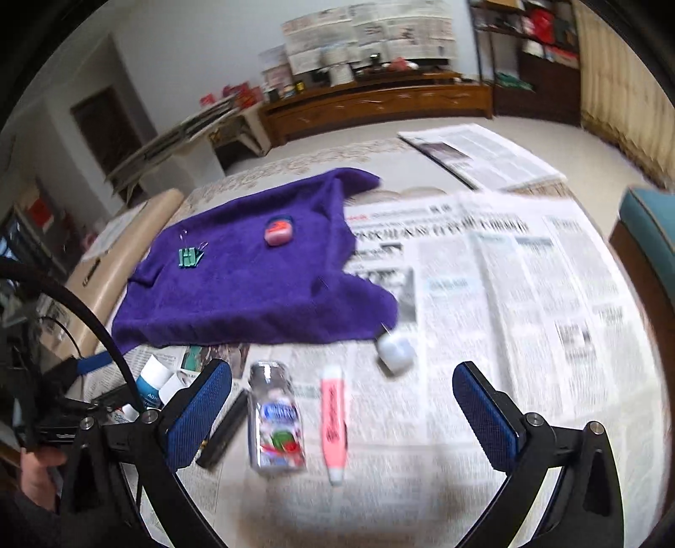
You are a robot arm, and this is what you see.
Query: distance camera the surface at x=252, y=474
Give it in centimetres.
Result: The depth is 15.2 centimetres.
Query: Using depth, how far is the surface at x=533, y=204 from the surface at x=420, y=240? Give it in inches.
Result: That's roughly 6.6 inches.
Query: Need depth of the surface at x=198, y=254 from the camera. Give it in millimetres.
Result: Roughly 334 millimetres from the viewpoint.
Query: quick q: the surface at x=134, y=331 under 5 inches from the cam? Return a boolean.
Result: False
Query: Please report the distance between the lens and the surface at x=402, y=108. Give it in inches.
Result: About 61.8 inches.
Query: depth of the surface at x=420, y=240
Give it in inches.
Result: 10.1 inches or so.
